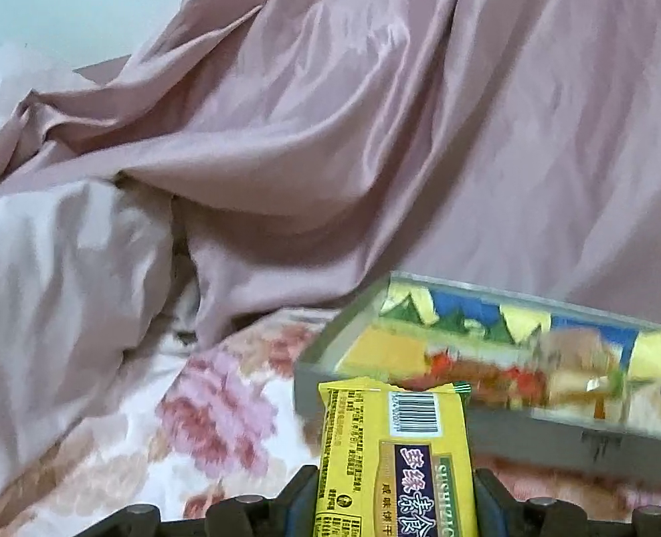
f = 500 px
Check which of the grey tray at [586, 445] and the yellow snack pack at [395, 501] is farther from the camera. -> grey tray
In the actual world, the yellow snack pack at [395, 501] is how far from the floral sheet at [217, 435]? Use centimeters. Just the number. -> 24.1
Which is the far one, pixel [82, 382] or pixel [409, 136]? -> pixel [409, 136]
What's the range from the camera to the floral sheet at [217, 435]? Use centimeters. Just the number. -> 33.6
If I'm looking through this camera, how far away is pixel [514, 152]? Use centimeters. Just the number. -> 58.2
